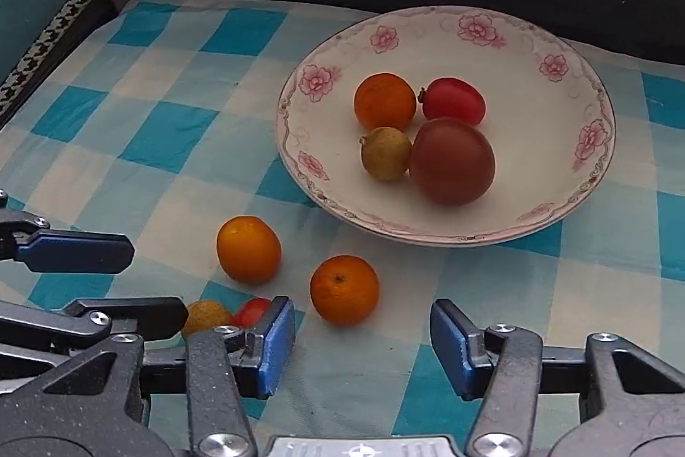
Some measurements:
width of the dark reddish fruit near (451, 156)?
The dark reddish fruit near (451, 156): about 3.9 centimetres.

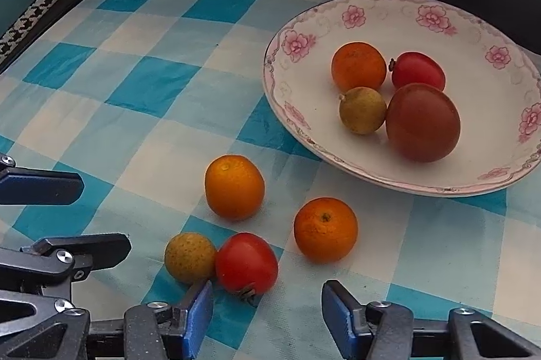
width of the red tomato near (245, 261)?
The red tomato near (245, 261): about 2.9 centimetres.

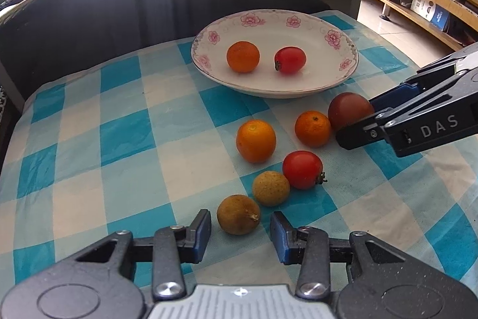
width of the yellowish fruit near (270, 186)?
The yellowish fruit near (270, 186): about 2.6 centimetres.

